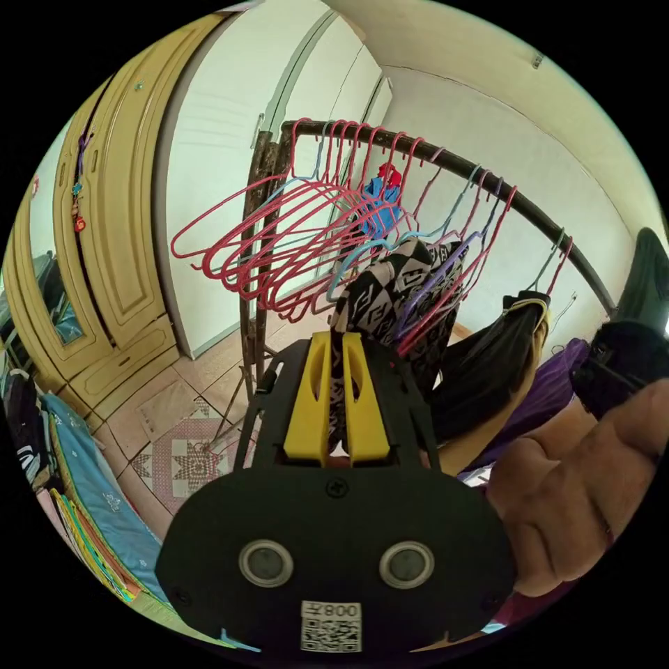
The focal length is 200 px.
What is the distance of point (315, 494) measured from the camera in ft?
0.148

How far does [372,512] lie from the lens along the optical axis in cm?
4.1

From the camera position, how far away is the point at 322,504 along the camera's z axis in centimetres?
4.3

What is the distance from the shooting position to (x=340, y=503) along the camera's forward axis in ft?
0.142

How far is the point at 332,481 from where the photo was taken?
4.9 cm
